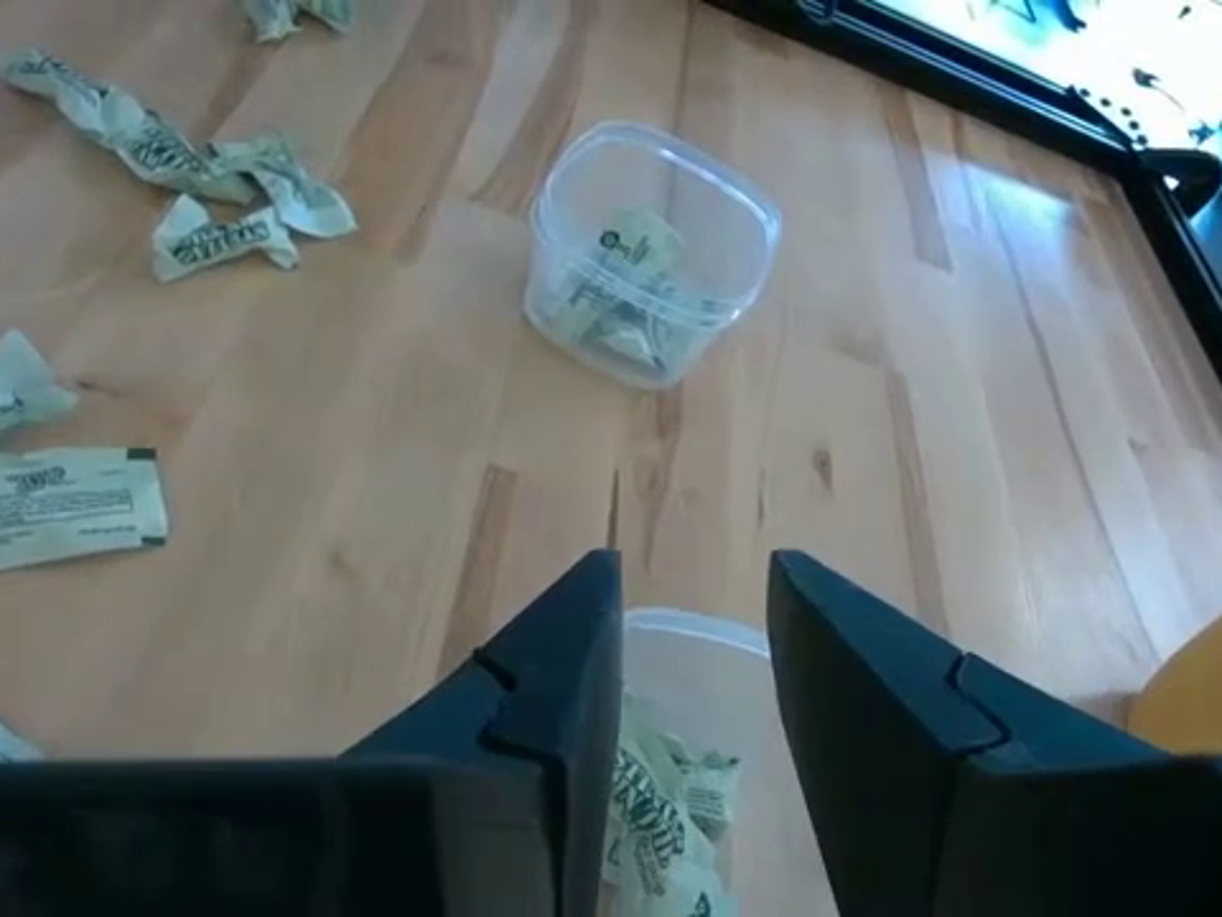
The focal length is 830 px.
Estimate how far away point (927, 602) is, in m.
0.304
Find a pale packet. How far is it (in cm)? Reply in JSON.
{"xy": [194, 243], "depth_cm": 26.8}
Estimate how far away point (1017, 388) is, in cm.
40.6
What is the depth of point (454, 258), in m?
0.323
